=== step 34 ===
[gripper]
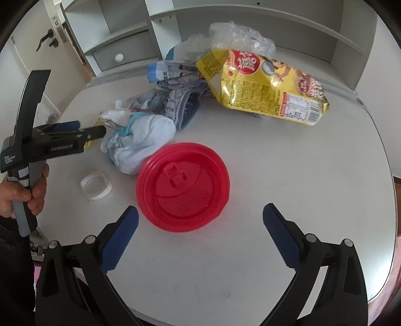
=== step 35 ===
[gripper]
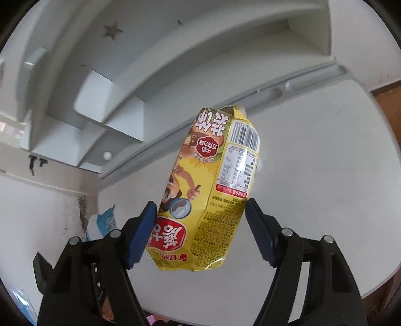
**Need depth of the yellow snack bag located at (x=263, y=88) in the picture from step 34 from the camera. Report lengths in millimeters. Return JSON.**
{"answer_mm": 129}

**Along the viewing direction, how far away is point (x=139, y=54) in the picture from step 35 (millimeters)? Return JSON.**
{"answer_mm": 265}

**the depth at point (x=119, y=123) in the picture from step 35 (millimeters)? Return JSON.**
{"answer_mm": 304}

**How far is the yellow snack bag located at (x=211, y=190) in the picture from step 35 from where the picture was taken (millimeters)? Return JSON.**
{"answer_mm": 112}

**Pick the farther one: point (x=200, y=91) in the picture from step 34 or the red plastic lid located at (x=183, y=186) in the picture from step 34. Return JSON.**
{"answer": "point (x=200, y=91) in the picture from step 34"}

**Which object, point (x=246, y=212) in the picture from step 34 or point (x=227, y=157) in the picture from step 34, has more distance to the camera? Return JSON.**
{"answer": "point (x=227, y=157) in the picture from step 34"}

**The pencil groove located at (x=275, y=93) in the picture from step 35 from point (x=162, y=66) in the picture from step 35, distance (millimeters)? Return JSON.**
{"answer_mm": 188}

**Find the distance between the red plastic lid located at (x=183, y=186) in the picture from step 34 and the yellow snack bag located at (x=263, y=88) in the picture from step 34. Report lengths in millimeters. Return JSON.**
{"answer_mm": 124}

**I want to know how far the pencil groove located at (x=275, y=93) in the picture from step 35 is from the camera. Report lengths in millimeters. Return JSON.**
{"answer_mm": 219}

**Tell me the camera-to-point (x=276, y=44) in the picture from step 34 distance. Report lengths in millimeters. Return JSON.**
{"answer_mm": 292}

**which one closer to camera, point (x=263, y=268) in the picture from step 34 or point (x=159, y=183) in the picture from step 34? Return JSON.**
{"answer": "point (x=263, y=268) in the picture from step 34"}

